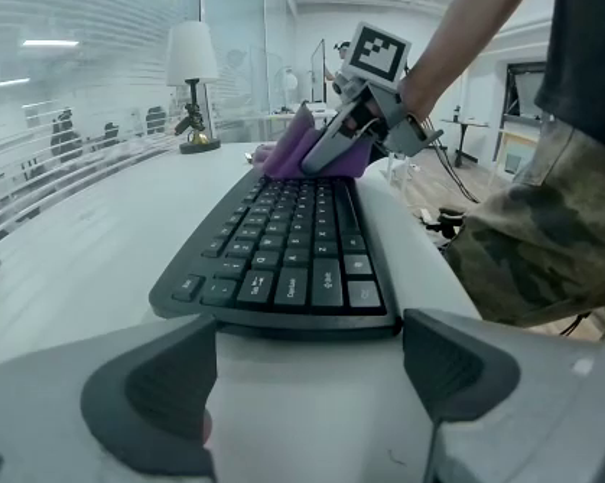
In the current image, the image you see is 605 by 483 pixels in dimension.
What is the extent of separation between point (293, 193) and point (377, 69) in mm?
162

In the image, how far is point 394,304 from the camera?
110 millimetres

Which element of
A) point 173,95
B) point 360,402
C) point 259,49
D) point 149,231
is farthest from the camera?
point 259,49

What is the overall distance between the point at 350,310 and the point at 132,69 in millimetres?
773

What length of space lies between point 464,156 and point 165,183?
4.713 m

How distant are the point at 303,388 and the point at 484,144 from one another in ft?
14.588

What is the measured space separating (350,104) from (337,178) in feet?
0.308

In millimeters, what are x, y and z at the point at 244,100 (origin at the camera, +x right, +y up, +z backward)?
(-393, 919, -1230)

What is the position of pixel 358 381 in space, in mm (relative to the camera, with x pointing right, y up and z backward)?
(26, -67, -95)

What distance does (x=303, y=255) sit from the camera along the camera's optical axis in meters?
0.142

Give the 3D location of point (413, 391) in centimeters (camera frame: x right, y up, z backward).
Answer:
(5.0, -7.2, -8.7)

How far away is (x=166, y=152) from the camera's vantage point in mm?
631

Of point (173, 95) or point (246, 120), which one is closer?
point (173, 95)

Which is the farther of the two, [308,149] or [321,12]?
[321,12]

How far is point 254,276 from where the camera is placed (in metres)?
0.127

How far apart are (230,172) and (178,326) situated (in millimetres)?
366

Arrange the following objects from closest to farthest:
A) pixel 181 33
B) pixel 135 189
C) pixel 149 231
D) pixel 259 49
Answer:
pixel 149 231 < pixel 135 189 < pixel 181 33 < pixel 259 49

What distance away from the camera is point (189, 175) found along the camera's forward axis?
38.9 cm

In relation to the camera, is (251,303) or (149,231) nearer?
(251,303)

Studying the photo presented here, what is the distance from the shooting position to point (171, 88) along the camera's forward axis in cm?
57.9

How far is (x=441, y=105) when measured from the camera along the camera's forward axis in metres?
3.227

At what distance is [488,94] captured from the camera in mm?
2443

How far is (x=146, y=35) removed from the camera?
1.313ft
